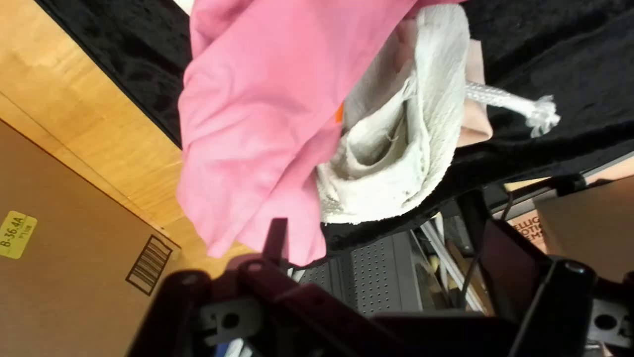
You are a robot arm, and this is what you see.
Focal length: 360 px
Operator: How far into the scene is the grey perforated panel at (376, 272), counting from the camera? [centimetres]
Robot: around 124.6 centimetres
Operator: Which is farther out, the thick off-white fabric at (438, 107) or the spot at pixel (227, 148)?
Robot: the thick off-white fabric at (438, 107)
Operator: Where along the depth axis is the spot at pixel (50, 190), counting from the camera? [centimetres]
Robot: around 41.9 centimetres
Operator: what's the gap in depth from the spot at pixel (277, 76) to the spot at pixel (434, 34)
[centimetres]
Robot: around 5.1 centimetres
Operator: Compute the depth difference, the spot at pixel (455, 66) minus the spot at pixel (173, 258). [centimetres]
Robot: around -24.2 centimetres
